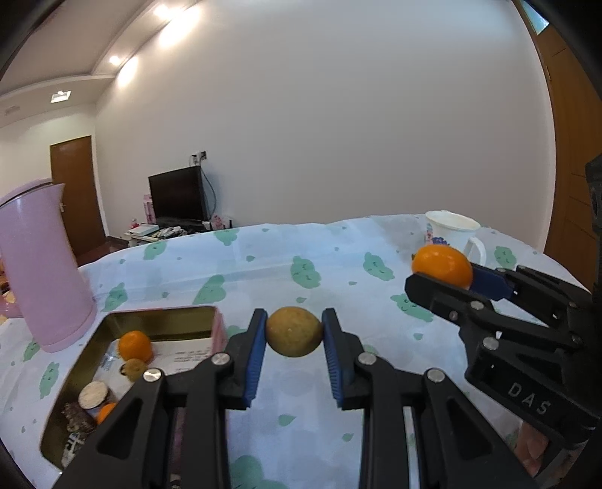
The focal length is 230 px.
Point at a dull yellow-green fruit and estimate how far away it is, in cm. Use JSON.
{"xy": [293, 331], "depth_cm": 10.1}
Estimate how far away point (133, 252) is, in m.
0.335
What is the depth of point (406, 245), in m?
0.391
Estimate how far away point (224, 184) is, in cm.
159.5
